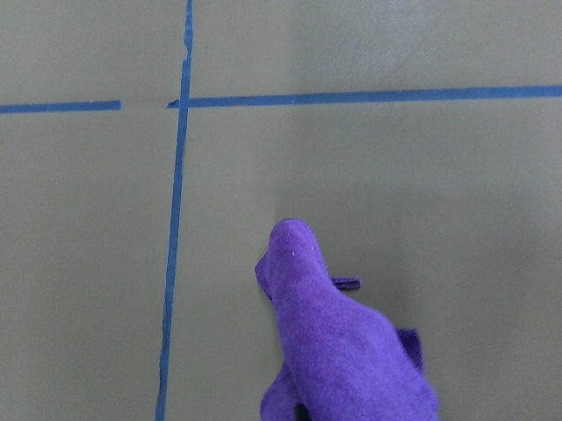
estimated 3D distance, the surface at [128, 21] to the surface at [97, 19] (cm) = 3.9
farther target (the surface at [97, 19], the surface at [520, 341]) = surface at [97, 19]
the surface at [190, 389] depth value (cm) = 38.0
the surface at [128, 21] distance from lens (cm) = 43.2
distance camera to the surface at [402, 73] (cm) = 36.7
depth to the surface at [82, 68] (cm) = 43.8
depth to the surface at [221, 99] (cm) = 40.1
